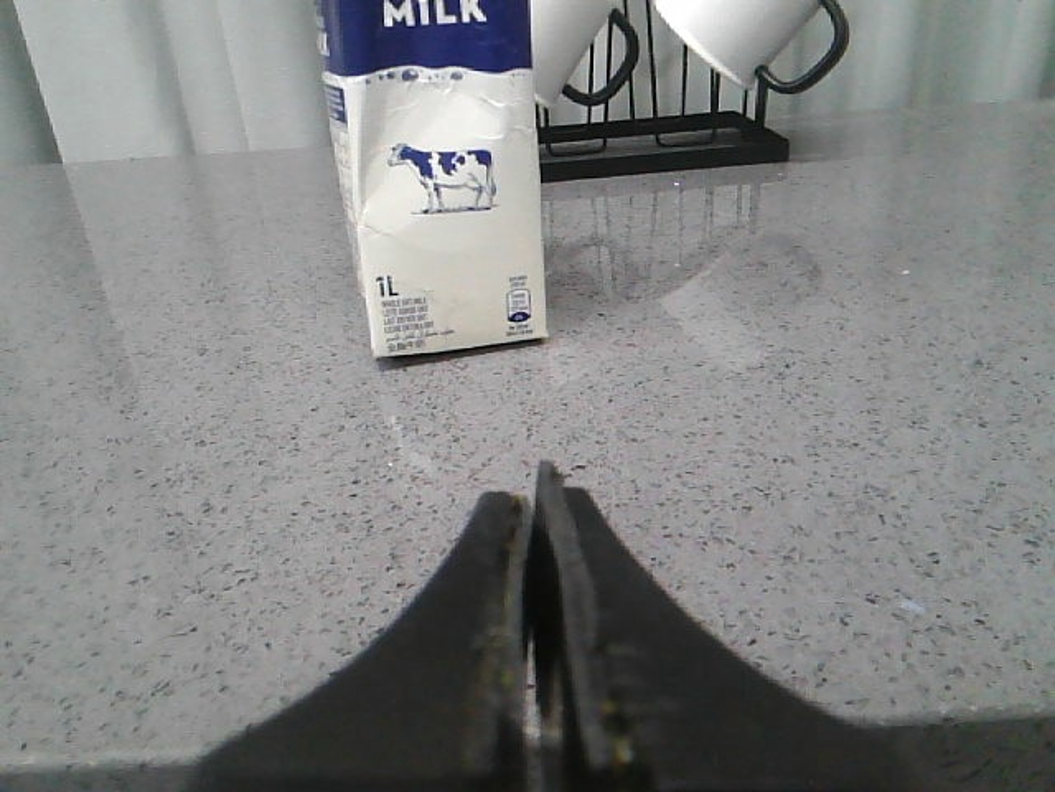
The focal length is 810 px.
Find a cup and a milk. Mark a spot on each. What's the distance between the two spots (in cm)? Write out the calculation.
Cup: pixel (737, 33), depth ≈ 52.5 cm
Milk: pixel (431, 91), depth ≈ 29.2 cm
Offset in the image plane ≈ 20.4 cm
Depth offset = 52.5 - 29.2 = 23.3 cm
Straight-line distance = sqrt(offset in the image plane^2 + depth offset^2) = sqrt(20.4^2 + 23.3^2) = 31.0 cm
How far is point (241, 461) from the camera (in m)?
0.278
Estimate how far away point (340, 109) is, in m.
0.298
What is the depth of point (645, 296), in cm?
38.5
